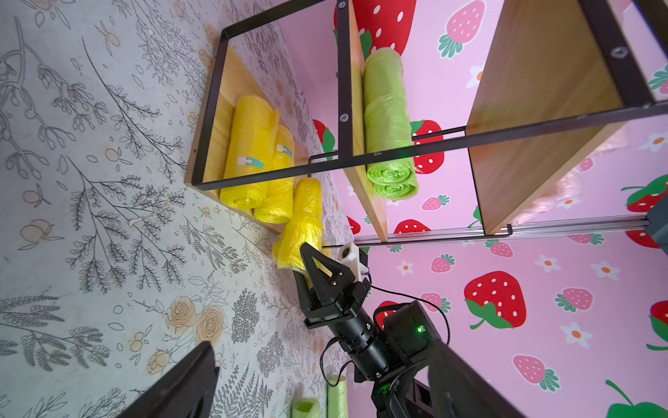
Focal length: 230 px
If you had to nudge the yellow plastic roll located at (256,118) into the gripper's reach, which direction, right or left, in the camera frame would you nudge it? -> Right
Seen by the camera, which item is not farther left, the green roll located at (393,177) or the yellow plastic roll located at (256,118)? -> The green roll
